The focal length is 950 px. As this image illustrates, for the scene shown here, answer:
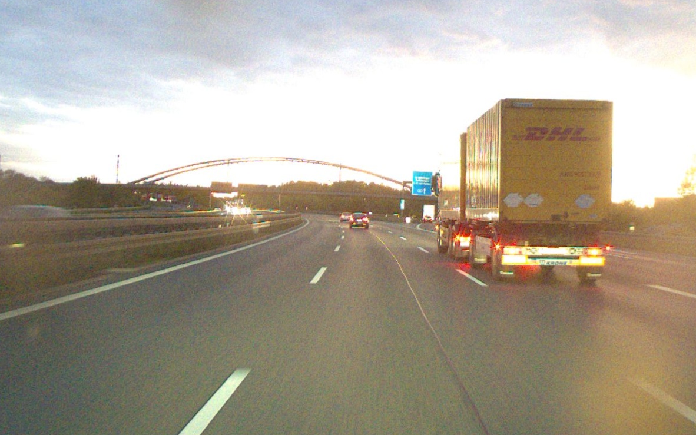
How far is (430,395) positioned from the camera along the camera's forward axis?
7.88 metres

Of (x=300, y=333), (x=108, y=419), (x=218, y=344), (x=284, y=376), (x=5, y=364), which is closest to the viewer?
(x=108, y=419)

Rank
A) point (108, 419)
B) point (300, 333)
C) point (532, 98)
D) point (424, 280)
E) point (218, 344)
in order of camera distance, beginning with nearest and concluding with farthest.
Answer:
point (108, 419) < point (218, 344) < point (300, 333) < point (532, 98) < point (424, 280)

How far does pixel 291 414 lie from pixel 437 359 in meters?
3.07

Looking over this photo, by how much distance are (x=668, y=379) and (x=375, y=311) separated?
256 inches

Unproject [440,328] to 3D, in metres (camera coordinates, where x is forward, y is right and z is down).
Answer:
(12.51, 1.23, 1.39)

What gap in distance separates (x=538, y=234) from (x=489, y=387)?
13702mm

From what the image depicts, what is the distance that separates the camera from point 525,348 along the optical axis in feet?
35.1

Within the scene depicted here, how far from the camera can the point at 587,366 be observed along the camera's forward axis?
9403 millimetres

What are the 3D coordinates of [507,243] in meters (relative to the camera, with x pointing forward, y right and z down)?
(20.31, 3.44, 0.54)

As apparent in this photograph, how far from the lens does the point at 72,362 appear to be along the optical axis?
31.1 ft

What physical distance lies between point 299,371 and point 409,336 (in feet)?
9.32

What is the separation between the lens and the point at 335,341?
1120 cm

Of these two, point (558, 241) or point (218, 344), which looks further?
point (558, 241)

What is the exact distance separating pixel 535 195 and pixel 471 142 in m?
9.06

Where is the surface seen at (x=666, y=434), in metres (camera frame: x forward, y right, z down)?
(6.51, 2.22, 1.44)

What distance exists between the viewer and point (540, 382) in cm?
853

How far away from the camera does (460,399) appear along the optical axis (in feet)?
25.5

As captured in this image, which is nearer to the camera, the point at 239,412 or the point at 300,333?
the point at 239,412

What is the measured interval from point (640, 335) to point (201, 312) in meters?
6.34

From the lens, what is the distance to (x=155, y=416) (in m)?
7.04

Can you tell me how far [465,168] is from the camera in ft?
94.0
